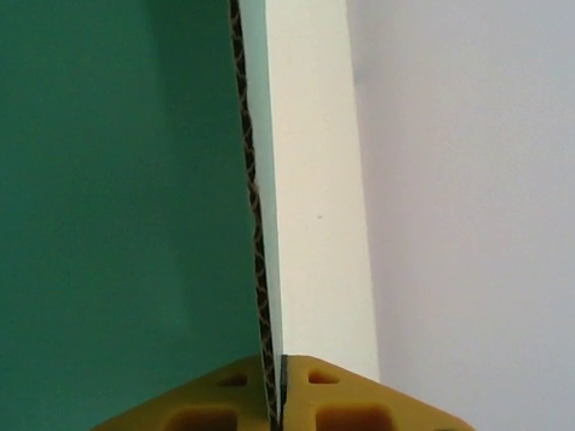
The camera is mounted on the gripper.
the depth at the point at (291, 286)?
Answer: 340 millimeters
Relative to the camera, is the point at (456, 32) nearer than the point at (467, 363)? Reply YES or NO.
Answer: YES
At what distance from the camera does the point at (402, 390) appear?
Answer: 592 millimeters
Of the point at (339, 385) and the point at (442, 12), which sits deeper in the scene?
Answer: the point at (442, 12)
